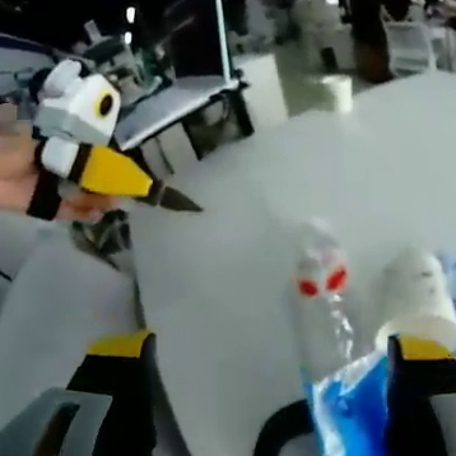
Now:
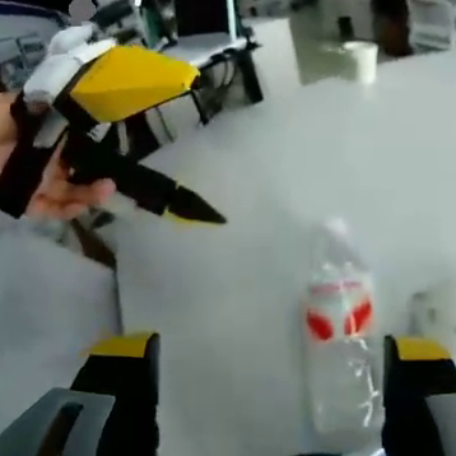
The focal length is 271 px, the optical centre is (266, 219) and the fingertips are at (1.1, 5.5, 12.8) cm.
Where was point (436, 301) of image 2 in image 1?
[398, 263]
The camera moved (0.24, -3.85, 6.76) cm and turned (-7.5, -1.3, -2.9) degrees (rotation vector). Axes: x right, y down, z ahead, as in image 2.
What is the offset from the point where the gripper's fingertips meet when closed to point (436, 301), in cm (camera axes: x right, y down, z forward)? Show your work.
In image 1: (398, 263)
Lens distortion: too large to triangulate
Depth by eye ≈ 15.3 cm
Right of the camera ≈ 11.6 cm
Down from the camera ≈ 5.6 cm
From the fingertips = (right, down, depth) - fingertips = (11.6, 5.6, 15.3) - (1.1, 5.5, 12.8) = (10.5, 0.1, 2.5) cm
Would closing now pinch that exact spot? no
